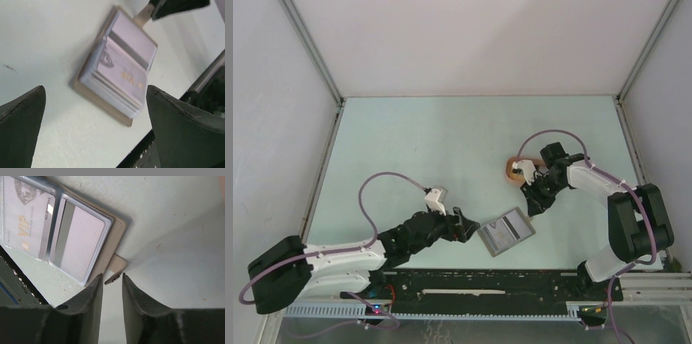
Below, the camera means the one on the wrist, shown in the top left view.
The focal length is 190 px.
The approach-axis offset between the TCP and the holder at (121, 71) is 3.0 inches.
